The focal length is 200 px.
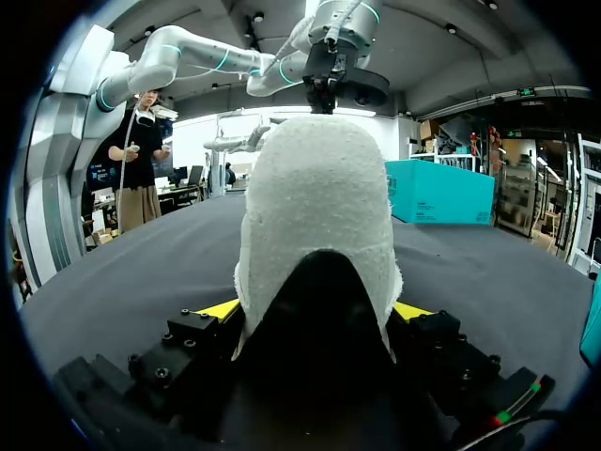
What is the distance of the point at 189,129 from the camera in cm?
397.2

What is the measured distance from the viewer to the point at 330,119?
0.237 feet

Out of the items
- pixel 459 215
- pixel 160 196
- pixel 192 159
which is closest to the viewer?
pixel 459 215

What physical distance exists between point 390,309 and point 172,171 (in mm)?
3143

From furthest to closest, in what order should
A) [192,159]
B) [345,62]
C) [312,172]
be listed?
[192,159] > [345,62] > [312,172]

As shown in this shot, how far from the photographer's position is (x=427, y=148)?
3.931 meters

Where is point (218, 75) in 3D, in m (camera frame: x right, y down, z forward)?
(-2.229, -3.582, 3.068)

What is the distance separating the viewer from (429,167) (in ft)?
1.148

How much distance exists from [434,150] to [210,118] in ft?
17.679

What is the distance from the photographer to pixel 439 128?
11.883 feet

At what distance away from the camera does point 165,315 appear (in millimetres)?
112

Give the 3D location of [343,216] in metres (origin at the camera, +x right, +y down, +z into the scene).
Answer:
(0.010, -0.005, 0.069)

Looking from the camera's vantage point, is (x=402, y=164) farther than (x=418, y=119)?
No

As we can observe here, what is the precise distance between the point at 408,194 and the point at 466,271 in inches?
9.73

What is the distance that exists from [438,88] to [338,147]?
4737 mm

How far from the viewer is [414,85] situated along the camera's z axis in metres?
3.426

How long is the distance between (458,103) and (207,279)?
15.919ft

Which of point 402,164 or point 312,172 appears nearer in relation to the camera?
point 312,172

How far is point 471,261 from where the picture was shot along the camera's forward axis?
0.206m

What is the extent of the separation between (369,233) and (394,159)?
5.120 meters

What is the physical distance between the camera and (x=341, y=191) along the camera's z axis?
69 millimetres

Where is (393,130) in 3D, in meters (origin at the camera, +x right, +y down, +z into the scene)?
(2.054, -2.641, 4.384)

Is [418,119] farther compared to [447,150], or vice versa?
[418,119]
